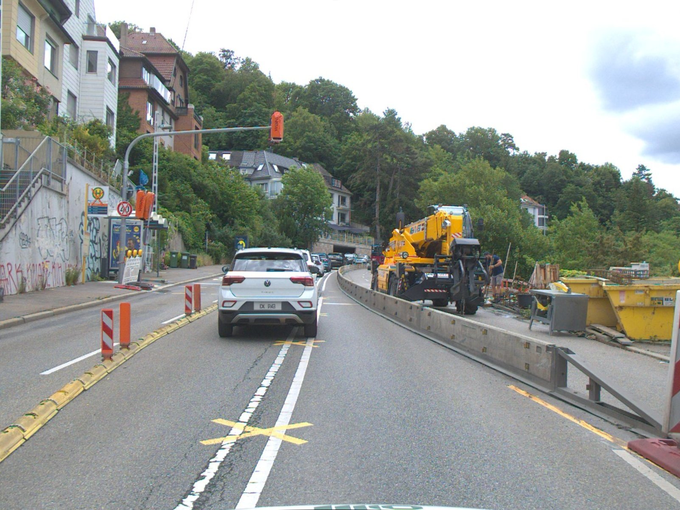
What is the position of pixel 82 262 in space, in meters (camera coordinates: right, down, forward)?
(-9.61, 0.27, 25.48)

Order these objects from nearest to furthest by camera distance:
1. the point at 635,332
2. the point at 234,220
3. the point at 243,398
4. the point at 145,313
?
the point at 243,398
the point at 635,332
the point at 145,313
the point at 234,220

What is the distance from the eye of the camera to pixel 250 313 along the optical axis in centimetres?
1122

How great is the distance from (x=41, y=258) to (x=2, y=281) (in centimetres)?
317

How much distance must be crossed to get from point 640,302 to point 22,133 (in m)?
20.9

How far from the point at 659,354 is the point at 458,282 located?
5.56 m

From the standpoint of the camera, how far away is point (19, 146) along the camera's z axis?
22.4 m

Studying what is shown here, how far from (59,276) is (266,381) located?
16979 millimetres

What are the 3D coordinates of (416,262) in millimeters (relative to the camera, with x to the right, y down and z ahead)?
(2168, 194, 19548)

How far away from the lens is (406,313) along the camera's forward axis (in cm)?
1513

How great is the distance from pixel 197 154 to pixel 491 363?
238 ft

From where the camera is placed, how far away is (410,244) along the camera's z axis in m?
21.0

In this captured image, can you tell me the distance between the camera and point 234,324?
11303 millimetres

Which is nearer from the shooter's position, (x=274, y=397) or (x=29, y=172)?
(x=274, y=397)

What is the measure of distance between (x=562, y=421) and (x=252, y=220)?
6323 cm

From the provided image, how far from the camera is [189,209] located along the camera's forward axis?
191 ft

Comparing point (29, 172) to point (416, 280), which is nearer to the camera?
point (416, 280)

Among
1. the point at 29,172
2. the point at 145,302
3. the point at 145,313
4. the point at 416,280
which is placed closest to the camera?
the point at 145,313

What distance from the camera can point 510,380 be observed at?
851cm

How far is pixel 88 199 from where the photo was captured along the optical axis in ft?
82.3

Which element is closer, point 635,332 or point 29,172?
point 635,332

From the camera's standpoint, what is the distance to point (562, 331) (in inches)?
593

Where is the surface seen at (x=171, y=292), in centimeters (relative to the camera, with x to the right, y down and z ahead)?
(-612, 130, 2483)
